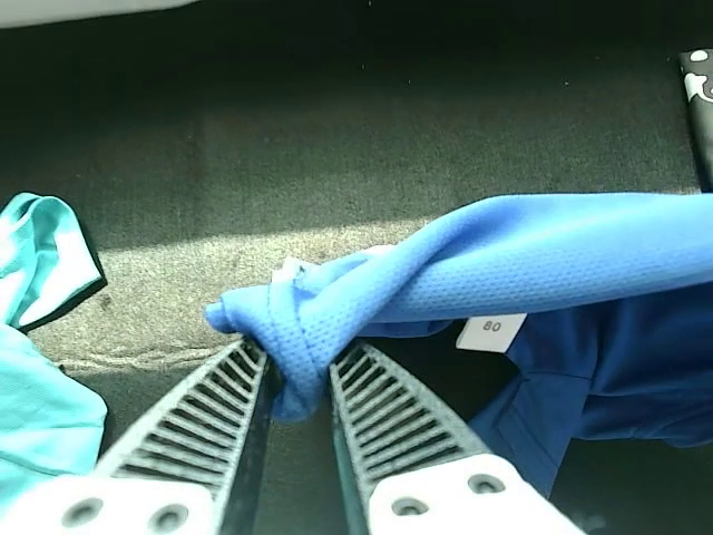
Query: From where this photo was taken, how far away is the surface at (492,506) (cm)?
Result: 7.3cm from the camera.
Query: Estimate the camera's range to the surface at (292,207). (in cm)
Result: About 39.0cm.
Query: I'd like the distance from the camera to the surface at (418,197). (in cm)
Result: Depth: 38.4cm.
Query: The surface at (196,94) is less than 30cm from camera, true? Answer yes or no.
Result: No.
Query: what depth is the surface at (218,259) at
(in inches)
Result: Close to 14.9in.
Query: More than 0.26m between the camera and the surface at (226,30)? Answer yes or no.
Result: Yes.
